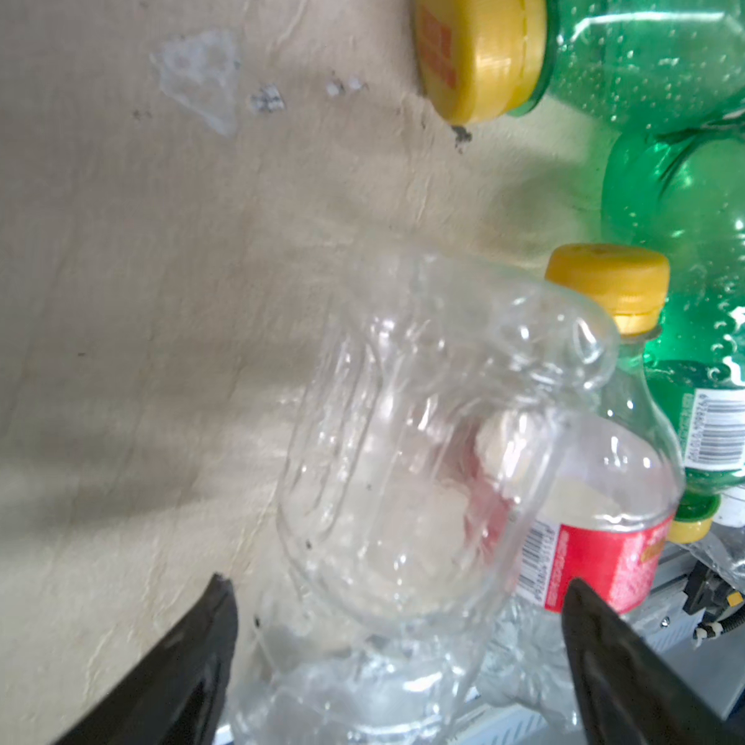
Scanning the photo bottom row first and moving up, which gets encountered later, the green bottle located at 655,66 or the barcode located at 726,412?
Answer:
the green bottle
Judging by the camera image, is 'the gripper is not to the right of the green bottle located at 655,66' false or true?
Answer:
true
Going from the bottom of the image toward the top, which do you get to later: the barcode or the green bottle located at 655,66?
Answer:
the green bottle
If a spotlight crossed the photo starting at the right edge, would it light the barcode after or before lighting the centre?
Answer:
before
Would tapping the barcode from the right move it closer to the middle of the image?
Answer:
yes
